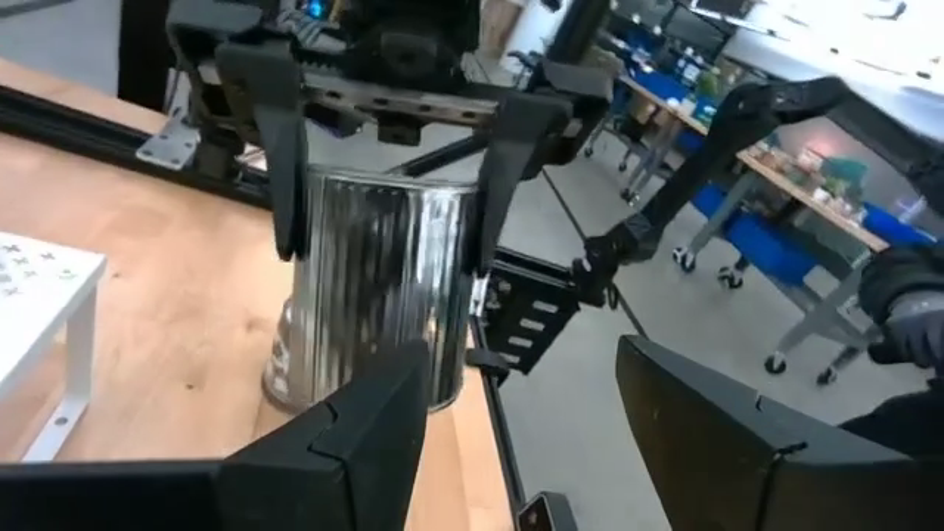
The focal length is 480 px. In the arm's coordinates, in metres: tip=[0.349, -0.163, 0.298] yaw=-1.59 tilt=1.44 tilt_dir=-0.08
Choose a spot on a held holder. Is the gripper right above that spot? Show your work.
Held holder: pixel (376, 297)
Spot straight below the gripper: below the image
Error right in the image ≈ -0.031 m
Error up in the image ≈ 0.058 m
Image right, in the arm's axes = (cos(yaw), sin(yaw)) = (cos(-1.59), sin(-1.59)) = (-0.019, -1.000)
Image up, in the arm's axes = (-sin(yaw), cos(yaw)) = (1.000, -0.019)
Move = error right · image right + error up · image up = -0.031 · (-0.019, -1.000) + 0.058 · (1.000, -0.019) = (0.059, 0.030) m
Goal = tip + move = (0.349, -0.163) + (0.059, 0.030) = (0.408, -0.133) m
Length of the move = √(0.059² + 0.030²) = 0.066 m
Lined up (within 0.02 m)? 0.066 ≥ 0.02, so no
